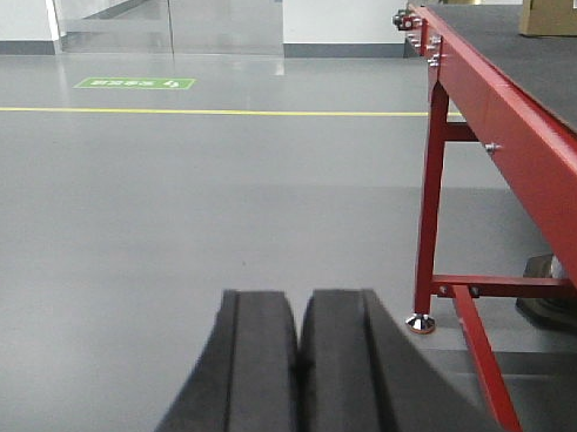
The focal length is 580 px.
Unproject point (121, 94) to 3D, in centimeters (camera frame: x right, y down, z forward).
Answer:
(-100.1, -73.2, 348.9)

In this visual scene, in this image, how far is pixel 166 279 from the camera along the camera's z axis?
1735 mm

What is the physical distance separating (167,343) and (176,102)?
2.111 m

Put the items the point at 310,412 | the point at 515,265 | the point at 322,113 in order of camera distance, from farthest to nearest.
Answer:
the point at 322,113 → the point at 515,265 → the point at 310,412

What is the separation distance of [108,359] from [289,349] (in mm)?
1444

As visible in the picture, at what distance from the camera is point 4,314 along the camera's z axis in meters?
1.611

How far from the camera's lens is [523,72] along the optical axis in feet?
2.946

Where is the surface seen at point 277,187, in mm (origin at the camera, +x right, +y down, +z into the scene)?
(-42, -114, 2293)

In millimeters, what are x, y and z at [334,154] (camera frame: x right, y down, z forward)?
(205, -277, 2599)

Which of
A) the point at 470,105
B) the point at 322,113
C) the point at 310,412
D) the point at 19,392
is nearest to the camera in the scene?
the point at 310,412

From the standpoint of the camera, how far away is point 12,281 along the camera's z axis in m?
1.746

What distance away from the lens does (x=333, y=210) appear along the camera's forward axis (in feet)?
6.908

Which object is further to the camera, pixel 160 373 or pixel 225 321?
pixel 160 373

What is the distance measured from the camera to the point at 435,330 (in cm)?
153.8

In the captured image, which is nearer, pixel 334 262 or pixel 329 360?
pixel 329 360

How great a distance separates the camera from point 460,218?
6.727 feet

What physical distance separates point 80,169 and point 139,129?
0.523 m

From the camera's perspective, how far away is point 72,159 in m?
2.587

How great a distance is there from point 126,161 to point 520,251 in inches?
64.30

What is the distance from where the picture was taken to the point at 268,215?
208.4 cm

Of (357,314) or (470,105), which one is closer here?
(357,314)

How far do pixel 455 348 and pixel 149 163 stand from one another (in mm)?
1554

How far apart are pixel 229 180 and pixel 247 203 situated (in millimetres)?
226
